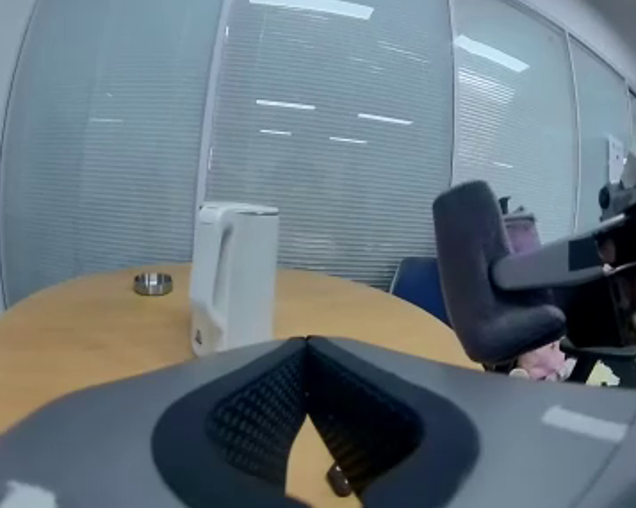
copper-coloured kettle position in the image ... not in the image
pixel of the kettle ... column 234, row 275
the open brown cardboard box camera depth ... no open brown cardboard box in this image
